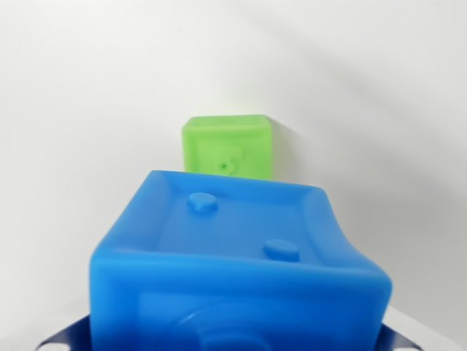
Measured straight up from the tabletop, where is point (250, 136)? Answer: It's 4.9 cm up.
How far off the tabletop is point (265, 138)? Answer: It's 4.9 cm up.
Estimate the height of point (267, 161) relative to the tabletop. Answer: Its height is 4.9 cm.
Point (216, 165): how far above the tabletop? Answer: It's 4.9 cm up.
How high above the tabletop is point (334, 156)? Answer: It's 0.0 cm up.
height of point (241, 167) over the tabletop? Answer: Its height is 4.9 cm.
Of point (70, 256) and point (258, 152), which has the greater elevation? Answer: It's point (258, 152).
